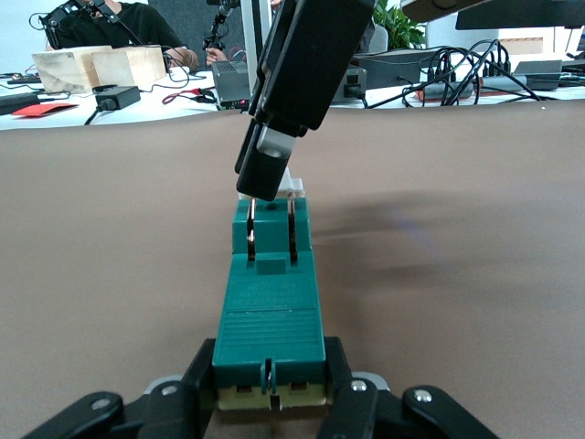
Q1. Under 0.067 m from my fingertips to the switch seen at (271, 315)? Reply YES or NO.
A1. YES

